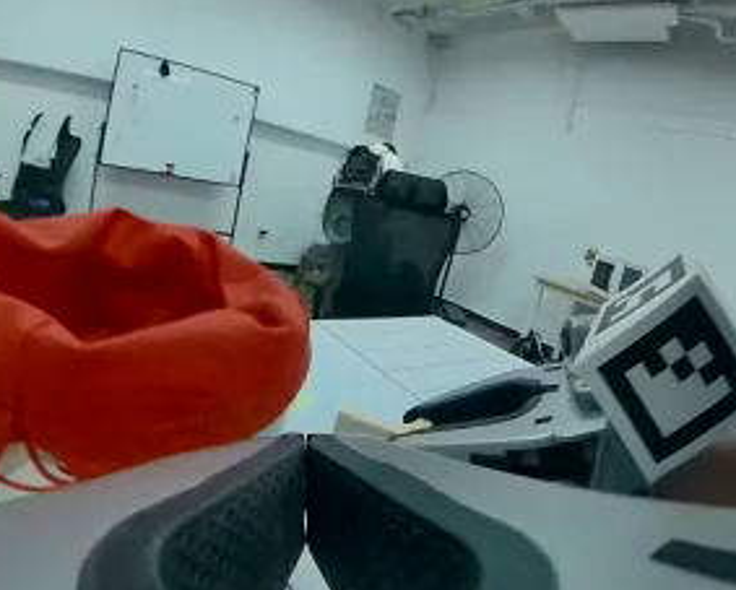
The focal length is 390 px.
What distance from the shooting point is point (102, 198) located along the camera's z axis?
2.519 meters

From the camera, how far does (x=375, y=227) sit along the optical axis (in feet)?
6.014

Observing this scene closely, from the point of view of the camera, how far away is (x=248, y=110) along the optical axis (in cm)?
294.2

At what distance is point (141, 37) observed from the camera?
2.280m

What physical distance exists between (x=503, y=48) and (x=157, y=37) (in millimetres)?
3437

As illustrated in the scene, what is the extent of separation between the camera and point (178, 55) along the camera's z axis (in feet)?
8.260

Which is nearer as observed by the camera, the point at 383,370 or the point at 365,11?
the point at 383,370

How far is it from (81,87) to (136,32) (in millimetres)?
604

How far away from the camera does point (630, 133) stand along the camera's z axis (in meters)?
2.983

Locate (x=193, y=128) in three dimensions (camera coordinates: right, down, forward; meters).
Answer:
(-1.348, -1.301, 2.696)

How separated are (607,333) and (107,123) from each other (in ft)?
10.213

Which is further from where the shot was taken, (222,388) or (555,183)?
(555,183)

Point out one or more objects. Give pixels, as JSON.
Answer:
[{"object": "red liner", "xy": [105, 336]}]

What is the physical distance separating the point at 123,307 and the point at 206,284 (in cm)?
6.4

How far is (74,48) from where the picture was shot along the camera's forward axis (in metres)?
1.994

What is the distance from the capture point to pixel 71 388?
8.7 centimetres

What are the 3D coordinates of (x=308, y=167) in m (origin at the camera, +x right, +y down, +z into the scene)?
(-0.574, -1.259, 3.704)

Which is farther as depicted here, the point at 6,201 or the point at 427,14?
the point at 427,14
